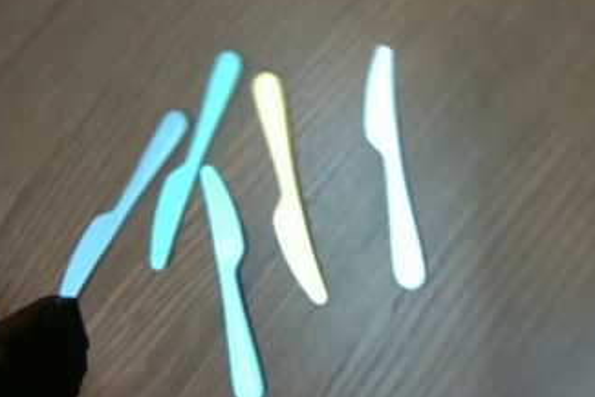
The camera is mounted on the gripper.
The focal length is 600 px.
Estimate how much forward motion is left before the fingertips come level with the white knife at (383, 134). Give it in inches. Roughly 12 inches
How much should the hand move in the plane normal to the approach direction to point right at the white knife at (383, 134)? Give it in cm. 2 centimeters right; 12 centimeters down
